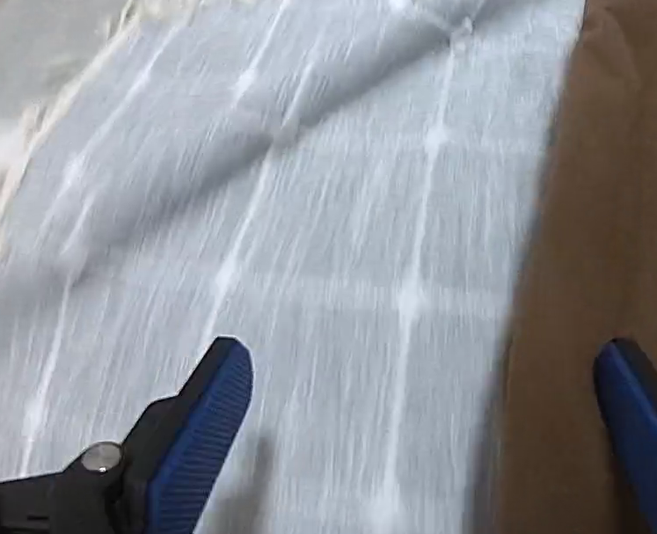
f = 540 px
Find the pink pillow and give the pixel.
Not in this picture.
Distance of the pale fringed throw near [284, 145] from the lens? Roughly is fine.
~9 inches.
